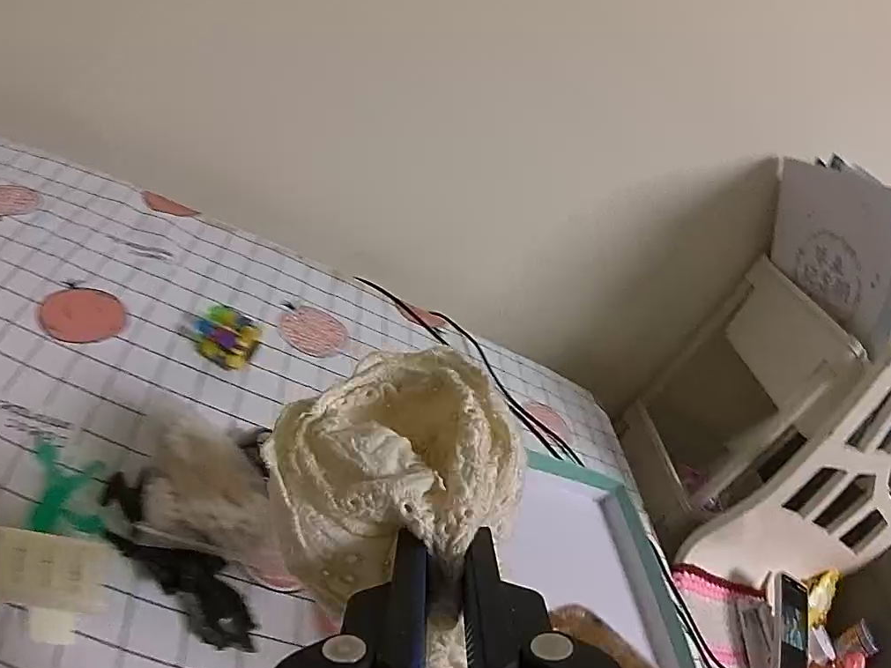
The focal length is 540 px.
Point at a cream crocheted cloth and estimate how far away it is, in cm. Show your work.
Position in the image: (417, 441)
Edge pixels: (268, 464), (506, 532)
Apparent size = sqrt((506 - 268)**2 + (532 - 464)**2) = 248 px
Real size ~ 6.2 cm
Distance from the camera = focal length * real size / apparent size = 540 * 6.2 / 248 = 13.5 cm
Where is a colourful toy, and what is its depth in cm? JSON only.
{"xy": [226, 337], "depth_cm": 34.8}
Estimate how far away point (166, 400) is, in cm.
31.8
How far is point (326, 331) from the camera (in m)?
0.466
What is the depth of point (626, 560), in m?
0.446
